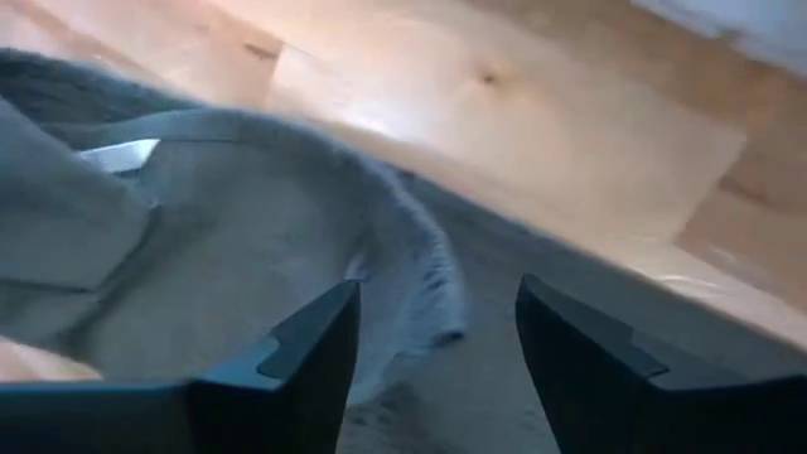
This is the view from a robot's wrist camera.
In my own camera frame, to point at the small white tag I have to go up.
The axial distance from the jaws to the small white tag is 11.4 cm.
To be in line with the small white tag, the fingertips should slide 15.9 cm left.
